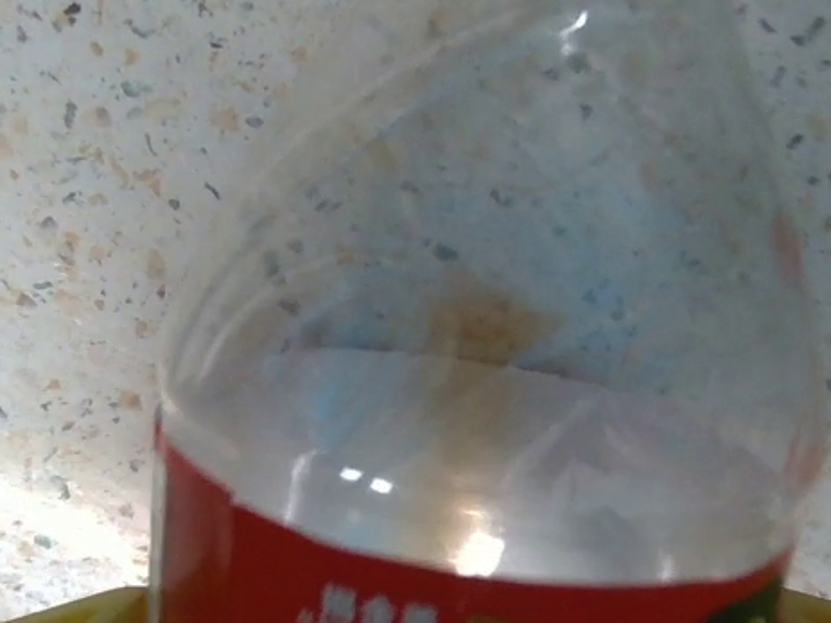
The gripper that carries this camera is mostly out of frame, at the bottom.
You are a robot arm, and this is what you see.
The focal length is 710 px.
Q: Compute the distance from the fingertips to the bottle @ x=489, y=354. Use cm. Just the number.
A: 4.4
